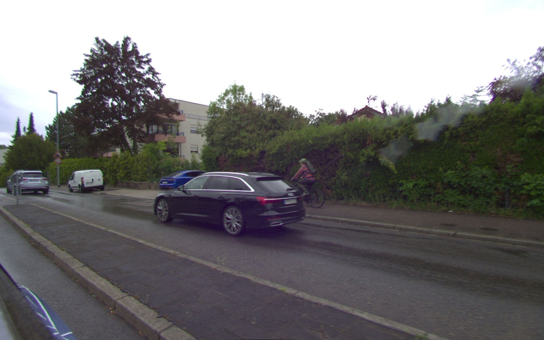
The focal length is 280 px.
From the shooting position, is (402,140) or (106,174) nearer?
(402,140)

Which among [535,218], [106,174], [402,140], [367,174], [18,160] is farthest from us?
[18,160]

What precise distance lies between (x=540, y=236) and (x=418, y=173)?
3303mm

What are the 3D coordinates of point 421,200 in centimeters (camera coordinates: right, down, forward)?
(509, 103, 939)

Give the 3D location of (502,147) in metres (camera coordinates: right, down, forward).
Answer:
(6.52, -0.59, 7.84)

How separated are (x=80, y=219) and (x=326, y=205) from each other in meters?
7.91

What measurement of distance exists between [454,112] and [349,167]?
3.74 meters

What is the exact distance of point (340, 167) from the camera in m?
11.5

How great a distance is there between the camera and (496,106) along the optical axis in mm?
7889

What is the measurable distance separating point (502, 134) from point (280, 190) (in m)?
6.73

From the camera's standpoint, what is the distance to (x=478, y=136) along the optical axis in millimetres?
8177

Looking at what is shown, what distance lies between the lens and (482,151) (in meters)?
8.15

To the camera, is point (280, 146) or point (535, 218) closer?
point (535, 218)

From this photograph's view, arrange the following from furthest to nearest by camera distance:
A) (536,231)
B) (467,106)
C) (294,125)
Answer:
(294,125)
(467,106)
(536,231)

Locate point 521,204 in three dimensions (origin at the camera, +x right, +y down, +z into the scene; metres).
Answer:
(7.06, 0.95, 7.88)

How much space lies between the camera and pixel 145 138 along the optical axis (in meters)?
34.9

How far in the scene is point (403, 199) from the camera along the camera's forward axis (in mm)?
9729

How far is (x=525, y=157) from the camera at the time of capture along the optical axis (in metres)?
7.54

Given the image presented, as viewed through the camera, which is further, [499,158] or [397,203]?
[397,203]

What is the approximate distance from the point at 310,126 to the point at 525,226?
33.0 feet

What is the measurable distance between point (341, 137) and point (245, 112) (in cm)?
771

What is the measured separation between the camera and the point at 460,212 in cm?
845

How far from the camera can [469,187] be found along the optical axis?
27.7 ft
